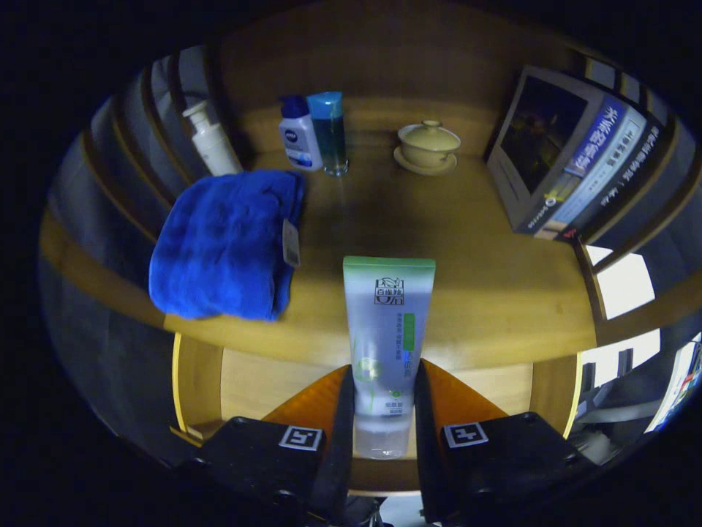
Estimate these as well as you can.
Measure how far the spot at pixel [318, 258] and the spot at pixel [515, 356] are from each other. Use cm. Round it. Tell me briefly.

roughly 24cm

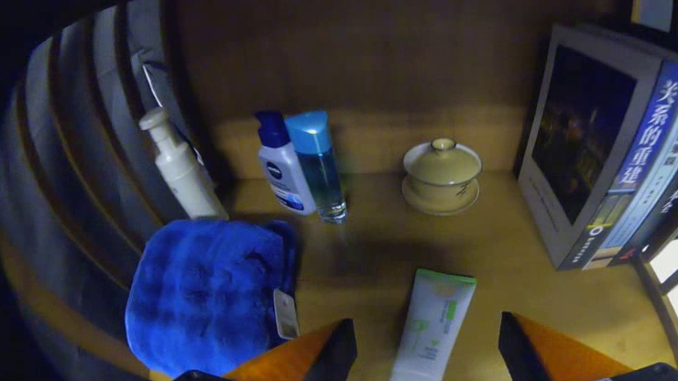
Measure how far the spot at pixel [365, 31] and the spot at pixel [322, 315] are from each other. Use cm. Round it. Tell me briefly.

roughly 33cm

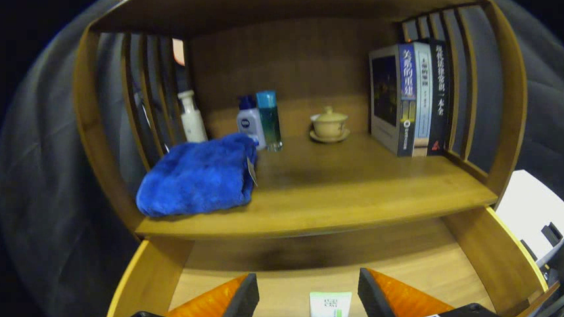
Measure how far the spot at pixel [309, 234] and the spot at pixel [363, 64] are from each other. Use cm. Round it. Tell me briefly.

roughly 49cm

